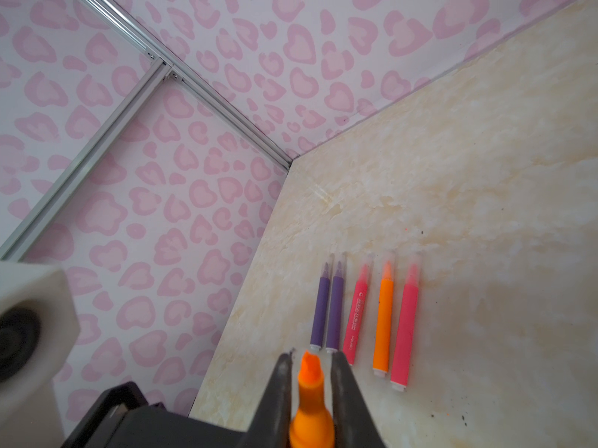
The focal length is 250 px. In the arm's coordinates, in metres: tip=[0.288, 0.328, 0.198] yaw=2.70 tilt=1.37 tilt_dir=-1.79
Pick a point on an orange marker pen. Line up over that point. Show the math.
Orange marker pen: at (310, 426)
Spot straight below the gripper: (307, 368)
Error right in the picture ≈ 0.001 m
Error up in the picture ≈ -0.017 m
Picture right, in the arm's axes = (cos(yaw), sin(yaw)) = (cos(2.70), sin(2.70)) = (-0.904, 0.427)
Picture up, in the arm's axes = (-sin(yaw), cos(yaw)) = (-0.427, -0.904)
Move = error right * picture right + error up * picture up = 0.001 * (-0.904, 0.427) + (-0.017) * (-0.427, -0.904) = (0.006, 0.016) m
New position = tip + move = (0.288, 0.328) + (0.006, 0.016) = (0.294, 0.344) m
Length of the move = sqrt(0.006^2 + 0.016^2) = 0.017 m
Lined up already (within 0.02 m)? 0.017 < 0.02, so yes
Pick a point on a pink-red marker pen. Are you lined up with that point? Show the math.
Pink-red marker pen: at (405, 329)
Spot straight below the gripper: (307, 368)
Error right in the picture ≈ -0.041 m, ignoring height (the point only appears right of the landing spot because of the viewpoint)
Error up in the picture ≈ 0.084 m
Picture right, in the arm's axes = (cos(yaw), sin(yaw)) = (cos(2.70), sin(2.70)) = (-0.904, 0.427)
Picture up, in the arm's axes = (-sin(yaw), cos(yaw)) = (-0.427, -0.904)
Move = error right * picture right + error up * picture up = -0.041 * (-0.904, 0.427) + 0.084 * (-0.427, -0.904) = (0.001, -0.093) m
New position = tip + move = (0.288, 0.328) + (0.001, -0.093) = (0.289, 0.235) m
Length of the move = sqrt(0.001^2 + (-0.093)^2) = 0.093 m
Lined up (within 0.02 m)? 0.093 >= 0.02, so no
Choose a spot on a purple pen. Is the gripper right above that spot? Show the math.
Purple pen: at (340, 266)
Spot straight below the gripper: (307, 368)
Error right in the picture ≈ -0.115 m, ignoring height (the point only appears right of the landing spot because of the viewpoint)
Error up in the picture ≈ 0.200 m
Picture right, in the arm's axes = (cos(yaw), sin(yaw)) = (cos(2.70), sin(2.70)) = (-0.904, 0.427)
Picture up, in the arm's axes = (-sin(yaw), cos(yaw)) = (-0.427, -0.904)
Move = error right * picture right + error up * picture up = -0.115 * (-0.904, 0.427) + 0.200 * (-0.427, -0.904) = (0.019, -0.230) m
New position = tip + move = (0.288, 0.328) + (0.019, -0.230) = (0.307, 0.098) m
Length of the move = sqrt(0.019^2 + (-0.230)^2) = 0.231 m
Lined up (within 0.02 m)? 0.231 >= 0.02, so no
